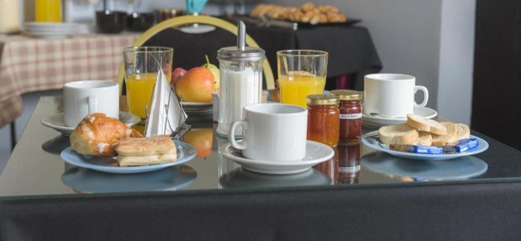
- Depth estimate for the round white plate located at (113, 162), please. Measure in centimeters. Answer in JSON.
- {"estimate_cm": 143.1}
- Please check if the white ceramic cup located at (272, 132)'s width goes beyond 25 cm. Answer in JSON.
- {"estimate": false}
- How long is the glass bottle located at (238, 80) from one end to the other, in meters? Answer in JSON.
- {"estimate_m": 0.178}
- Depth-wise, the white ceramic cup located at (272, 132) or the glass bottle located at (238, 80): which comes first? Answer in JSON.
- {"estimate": "white ceramic cup"}
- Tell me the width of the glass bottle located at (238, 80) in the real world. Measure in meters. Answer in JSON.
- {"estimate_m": 0.064}
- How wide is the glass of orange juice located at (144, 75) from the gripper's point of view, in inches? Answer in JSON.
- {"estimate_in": 3.0}
